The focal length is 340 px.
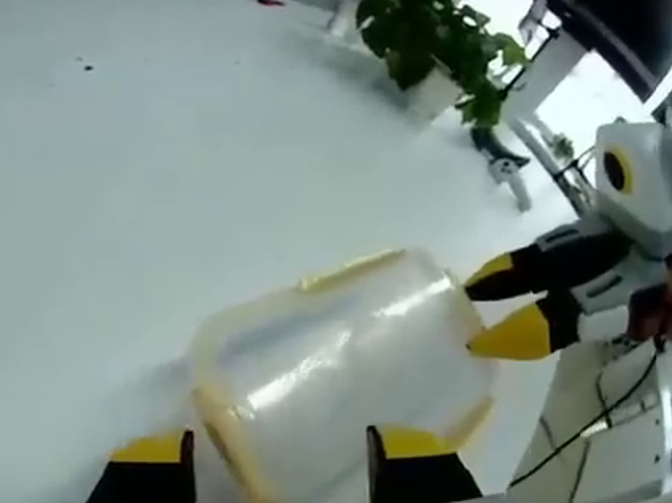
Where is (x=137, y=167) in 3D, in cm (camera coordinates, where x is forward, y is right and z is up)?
(22.5, -15.2, 6.9)

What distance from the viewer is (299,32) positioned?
2.106ft

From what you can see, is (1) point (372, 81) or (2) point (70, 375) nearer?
(2) point (70, 375)

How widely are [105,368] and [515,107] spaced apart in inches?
196.35

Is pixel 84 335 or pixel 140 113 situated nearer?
pixel 84 335

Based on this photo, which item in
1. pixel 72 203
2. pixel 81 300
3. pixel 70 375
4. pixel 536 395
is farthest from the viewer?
pixel 536 395

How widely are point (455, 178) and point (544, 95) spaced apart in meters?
4.469

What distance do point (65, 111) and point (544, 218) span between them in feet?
3.417

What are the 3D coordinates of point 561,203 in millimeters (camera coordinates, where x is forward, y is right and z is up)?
(1228, 1000, 221)

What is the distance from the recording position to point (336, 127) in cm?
42.1

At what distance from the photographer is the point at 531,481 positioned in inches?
54.67

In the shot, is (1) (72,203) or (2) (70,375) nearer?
(2) (70,375)

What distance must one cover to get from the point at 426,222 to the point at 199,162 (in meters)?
0.267

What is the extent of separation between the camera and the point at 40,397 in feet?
0.364

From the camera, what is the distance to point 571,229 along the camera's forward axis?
197 millimetres

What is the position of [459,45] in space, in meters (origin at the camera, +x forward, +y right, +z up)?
(0.512, 0.245, 0.382)

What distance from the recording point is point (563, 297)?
0.511 feet

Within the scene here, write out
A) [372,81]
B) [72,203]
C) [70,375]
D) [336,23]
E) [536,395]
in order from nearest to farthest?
[70,375] < [72,203] < [536,395] < [372,81] < [336,23]

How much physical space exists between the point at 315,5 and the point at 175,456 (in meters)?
1.583

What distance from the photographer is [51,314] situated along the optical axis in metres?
0.137

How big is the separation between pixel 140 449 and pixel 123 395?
92 millimetres

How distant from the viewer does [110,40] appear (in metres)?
0.308

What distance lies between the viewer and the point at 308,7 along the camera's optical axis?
927 millimetres
